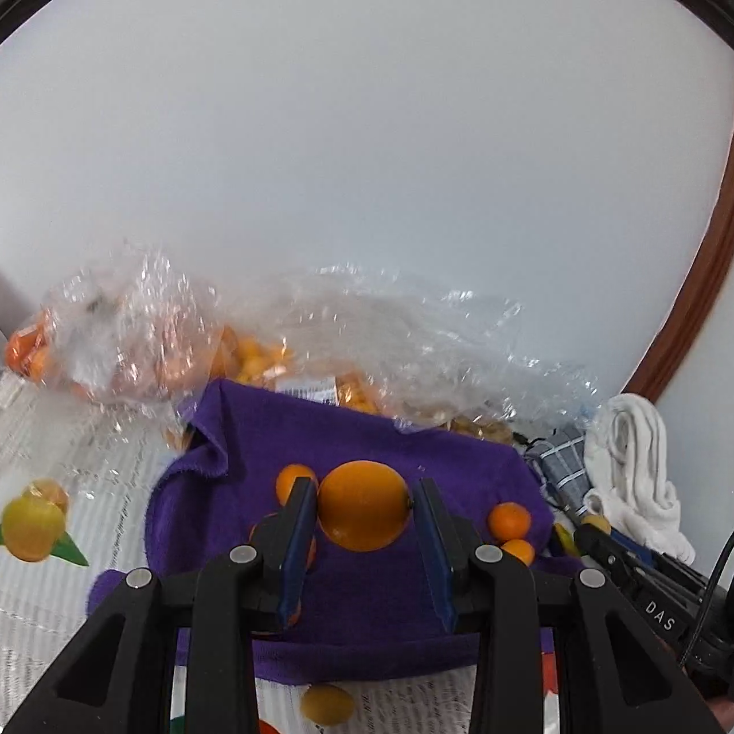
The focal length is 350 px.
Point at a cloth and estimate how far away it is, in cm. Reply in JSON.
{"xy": [626, 438], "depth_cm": 37.6}
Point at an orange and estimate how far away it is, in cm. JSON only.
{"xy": [362, 498], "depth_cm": 11.8}
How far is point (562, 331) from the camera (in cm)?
46.8
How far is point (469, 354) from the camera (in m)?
0.383
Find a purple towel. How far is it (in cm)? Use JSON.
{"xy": [377, 625], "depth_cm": 19.7}
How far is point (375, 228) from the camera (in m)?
0.343
